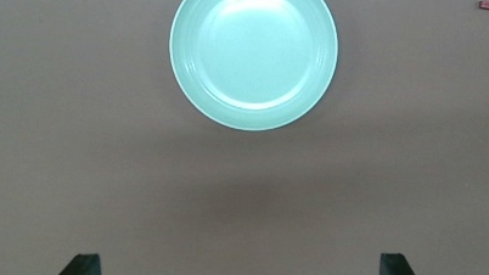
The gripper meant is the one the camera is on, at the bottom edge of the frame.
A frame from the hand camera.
* **distance from fingertips to the mint-green plate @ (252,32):** 42.7 cm.
